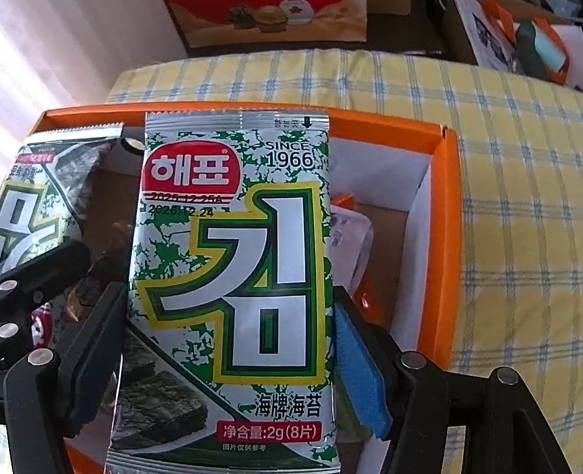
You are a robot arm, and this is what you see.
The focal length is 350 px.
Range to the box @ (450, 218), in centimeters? 12.2 cm.
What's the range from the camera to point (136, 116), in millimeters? 171 mm.
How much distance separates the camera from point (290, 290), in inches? 4.4 in.
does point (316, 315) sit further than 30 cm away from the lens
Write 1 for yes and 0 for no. 0
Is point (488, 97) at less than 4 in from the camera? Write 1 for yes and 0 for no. 0
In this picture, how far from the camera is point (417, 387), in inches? 2.8 in.
